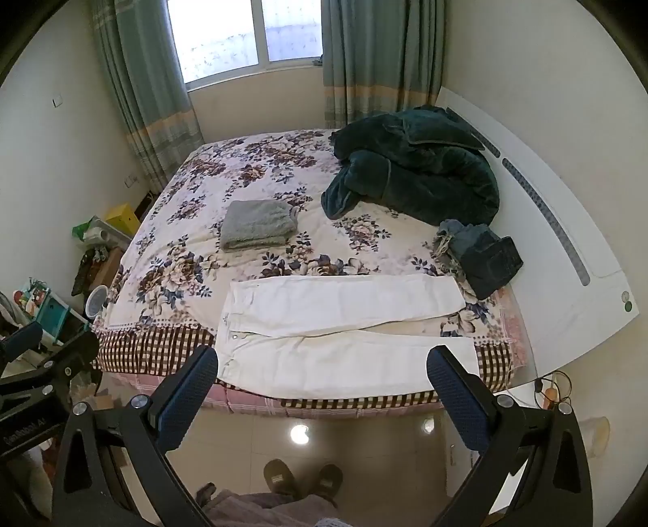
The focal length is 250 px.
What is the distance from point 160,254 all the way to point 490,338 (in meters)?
1.50

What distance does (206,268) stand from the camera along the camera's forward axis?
985 mm

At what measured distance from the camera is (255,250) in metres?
1.03

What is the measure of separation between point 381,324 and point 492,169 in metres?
0.98

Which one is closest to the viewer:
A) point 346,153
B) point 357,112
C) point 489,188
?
point 489,188

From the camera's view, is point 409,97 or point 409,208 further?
point 409,97

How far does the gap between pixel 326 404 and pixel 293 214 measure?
805mm

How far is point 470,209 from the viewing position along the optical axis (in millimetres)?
1011

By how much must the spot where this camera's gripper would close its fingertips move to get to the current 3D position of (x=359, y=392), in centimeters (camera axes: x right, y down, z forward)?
(11.7, 31.9, 57.5)

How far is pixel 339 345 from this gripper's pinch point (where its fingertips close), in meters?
0.69

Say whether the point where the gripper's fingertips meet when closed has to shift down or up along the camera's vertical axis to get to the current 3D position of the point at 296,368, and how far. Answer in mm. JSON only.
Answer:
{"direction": "down", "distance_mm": 255}

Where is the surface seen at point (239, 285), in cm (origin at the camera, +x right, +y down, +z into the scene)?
(-31.2, 4.0, 92.6)

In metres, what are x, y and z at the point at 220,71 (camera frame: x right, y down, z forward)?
(-0.880, -1.778, 1.516)

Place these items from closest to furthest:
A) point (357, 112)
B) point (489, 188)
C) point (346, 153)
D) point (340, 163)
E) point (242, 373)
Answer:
point (242, 373)
point (489, 188)
point (346, 153)
point (340, 163)
point (357, 112)

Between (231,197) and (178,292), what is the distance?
0.61m

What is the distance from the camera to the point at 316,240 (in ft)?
3.46

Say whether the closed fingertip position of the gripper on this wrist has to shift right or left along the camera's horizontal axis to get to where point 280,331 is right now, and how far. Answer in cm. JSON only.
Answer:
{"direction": "left", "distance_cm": 13.7}

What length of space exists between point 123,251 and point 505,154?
8.804ft

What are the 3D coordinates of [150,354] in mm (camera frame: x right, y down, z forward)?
(-641, 296, 756)

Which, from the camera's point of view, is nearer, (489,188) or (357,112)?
(489,188)

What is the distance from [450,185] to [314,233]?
68.7 cm

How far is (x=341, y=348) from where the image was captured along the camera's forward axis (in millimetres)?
786

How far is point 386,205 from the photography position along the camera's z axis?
45.91 inches

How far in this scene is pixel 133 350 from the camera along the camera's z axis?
76.0 cm

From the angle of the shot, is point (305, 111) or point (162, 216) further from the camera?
point (305, 111)

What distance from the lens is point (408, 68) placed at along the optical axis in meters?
1.33

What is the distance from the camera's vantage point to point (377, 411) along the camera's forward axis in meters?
0.69
